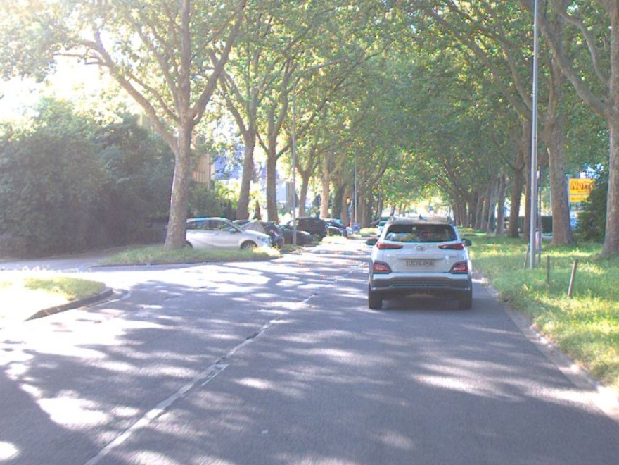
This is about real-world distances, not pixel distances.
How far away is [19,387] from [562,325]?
6.98m

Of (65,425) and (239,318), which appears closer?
(65,425)

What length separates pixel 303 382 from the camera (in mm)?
10495

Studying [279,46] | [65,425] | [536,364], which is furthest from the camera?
[279,46]

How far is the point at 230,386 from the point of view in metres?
10.3

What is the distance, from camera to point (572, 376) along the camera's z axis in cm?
1101

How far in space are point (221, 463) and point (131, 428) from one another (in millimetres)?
1565

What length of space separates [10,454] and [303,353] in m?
5.58

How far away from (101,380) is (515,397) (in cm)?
403

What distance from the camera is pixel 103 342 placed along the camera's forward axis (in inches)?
568

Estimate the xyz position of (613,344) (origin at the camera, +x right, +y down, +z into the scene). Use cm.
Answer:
(323, 113, 1188)

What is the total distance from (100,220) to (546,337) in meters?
41.7

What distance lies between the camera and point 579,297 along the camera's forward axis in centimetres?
1809

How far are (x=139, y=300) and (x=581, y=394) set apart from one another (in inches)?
485

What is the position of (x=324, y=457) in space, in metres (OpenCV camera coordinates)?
(0.10, 1.35, 7.21)

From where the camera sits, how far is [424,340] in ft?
46.2

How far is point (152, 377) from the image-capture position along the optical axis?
434 inches

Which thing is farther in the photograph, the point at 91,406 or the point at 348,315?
the point at 348,315

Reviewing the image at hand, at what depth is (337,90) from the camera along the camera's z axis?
67538 mm

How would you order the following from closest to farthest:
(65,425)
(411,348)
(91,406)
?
(65,425), (91,406), (411,348)

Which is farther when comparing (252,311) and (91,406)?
(252,311)

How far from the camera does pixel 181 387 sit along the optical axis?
34.0 feet

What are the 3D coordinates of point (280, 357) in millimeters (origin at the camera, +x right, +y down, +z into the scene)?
(-312, 1295, 12448)
